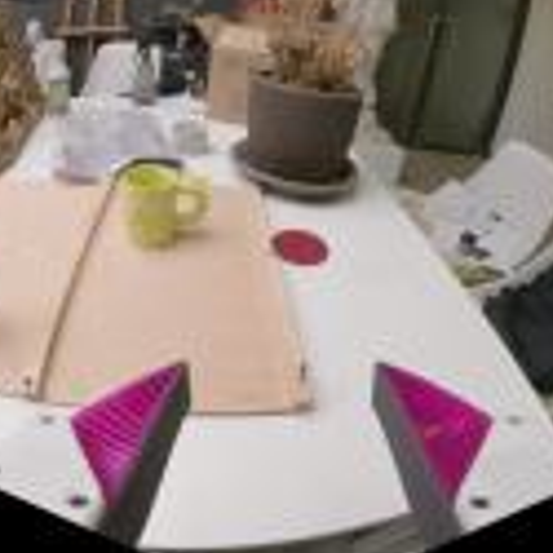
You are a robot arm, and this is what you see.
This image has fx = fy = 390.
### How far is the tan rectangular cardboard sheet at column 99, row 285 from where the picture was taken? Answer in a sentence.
The tan rectangular cardboard sheet at column 99, row 285 appears at a camera distance of 46.2 centimetres.

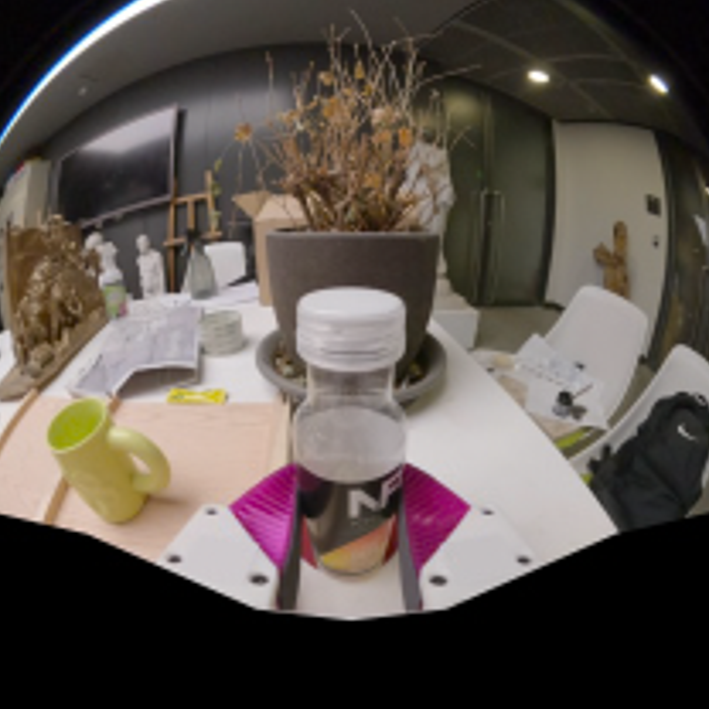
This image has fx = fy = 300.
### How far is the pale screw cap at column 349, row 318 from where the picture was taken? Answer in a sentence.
The pale screw cap at column 349, row 318 appears at a camera distance of 8.7 centimetres.

